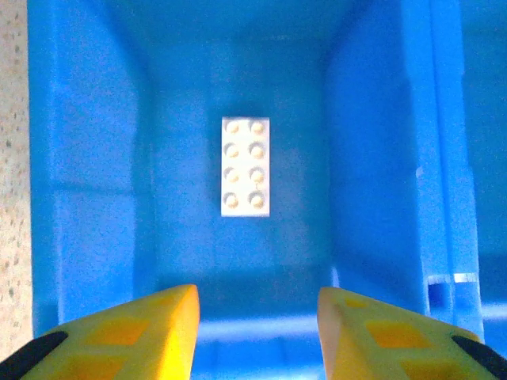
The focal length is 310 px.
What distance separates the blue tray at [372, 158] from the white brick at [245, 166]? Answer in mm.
80 mm
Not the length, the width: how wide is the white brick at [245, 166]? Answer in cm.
3.1 cm
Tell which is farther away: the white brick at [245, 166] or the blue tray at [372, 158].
The white brick
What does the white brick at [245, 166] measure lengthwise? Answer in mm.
64 mm
